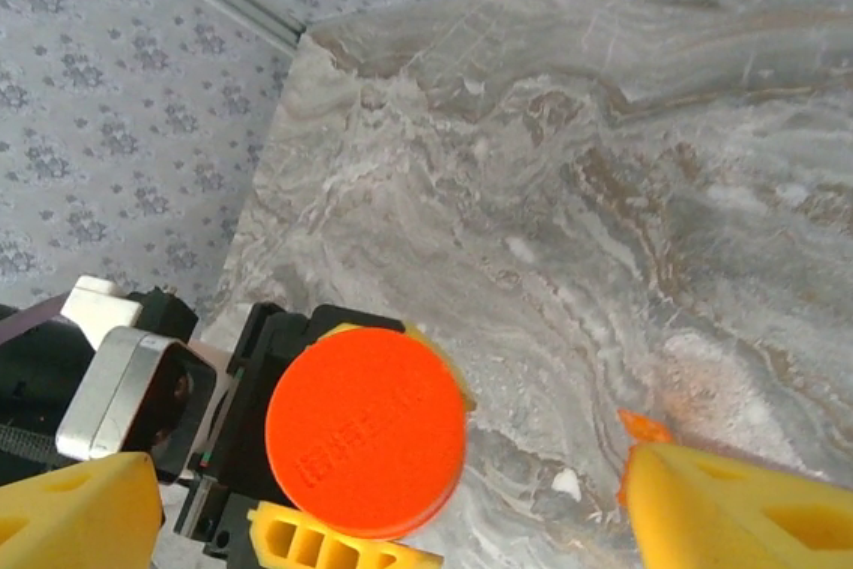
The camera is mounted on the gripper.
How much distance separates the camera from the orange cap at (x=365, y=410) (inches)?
Approx. 5.7 in.

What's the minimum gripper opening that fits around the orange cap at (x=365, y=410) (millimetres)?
Approx. 48 mm.

